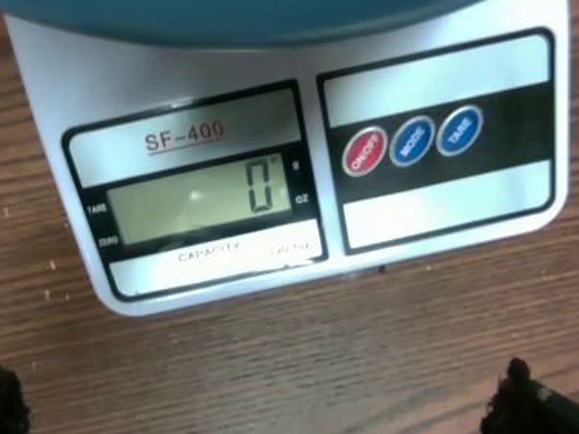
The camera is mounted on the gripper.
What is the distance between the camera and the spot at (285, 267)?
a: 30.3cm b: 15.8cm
b
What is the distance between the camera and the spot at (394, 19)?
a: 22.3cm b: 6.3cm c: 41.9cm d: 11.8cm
b
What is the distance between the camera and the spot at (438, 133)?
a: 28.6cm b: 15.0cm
b
